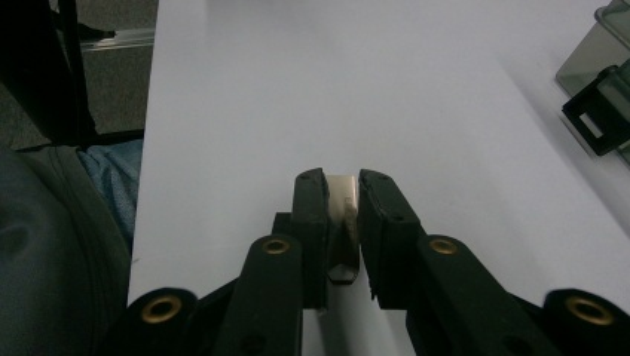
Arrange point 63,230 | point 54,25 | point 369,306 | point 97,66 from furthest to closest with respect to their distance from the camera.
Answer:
point 97,66 → point 54,25 → point 63,230 → point 369,306

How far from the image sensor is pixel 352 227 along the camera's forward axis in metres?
0.090

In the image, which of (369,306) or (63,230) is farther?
(63,230)

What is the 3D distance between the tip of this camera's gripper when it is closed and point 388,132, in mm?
48

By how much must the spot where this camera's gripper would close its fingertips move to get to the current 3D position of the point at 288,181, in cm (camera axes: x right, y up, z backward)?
(-1.9, 0.5, -1.8)

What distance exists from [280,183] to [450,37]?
0.132 metres

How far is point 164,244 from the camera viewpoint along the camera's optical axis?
0.117m

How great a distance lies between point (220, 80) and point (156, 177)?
0.195 ft

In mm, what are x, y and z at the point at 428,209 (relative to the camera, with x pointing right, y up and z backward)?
(44, -13, -124)

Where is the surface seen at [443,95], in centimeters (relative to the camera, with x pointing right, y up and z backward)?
(6.3, 4.0, -15.7)

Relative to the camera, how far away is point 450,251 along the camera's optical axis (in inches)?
2.66

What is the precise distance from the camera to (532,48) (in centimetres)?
17.6

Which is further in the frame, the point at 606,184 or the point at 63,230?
the point at 63,230

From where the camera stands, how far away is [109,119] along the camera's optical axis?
1.026 metres

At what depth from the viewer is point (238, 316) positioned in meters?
0.050

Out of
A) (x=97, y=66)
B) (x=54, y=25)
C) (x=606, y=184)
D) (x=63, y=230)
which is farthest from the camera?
(x=97, y=66)

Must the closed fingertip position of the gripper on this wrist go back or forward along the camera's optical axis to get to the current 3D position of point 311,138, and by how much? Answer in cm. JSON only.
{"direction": "forward", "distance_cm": 3.0}

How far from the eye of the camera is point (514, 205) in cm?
12.5

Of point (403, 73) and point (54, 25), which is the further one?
point (54, 25)

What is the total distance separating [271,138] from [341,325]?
80 mm

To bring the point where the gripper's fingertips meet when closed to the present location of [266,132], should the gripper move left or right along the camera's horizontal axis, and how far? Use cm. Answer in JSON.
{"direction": "left", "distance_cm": 3.0}

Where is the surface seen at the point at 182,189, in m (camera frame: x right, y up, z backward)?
(-0.053, -0.005, -0.129)

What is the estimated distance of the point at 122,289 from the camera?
0.679 feet

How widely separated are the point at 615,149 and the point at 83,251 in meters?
0.282

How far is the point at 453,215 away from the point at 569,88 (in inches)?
3.77

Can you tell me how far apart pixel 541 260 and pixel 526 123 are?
0.216ft

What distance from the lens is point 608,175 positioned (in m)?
0.132
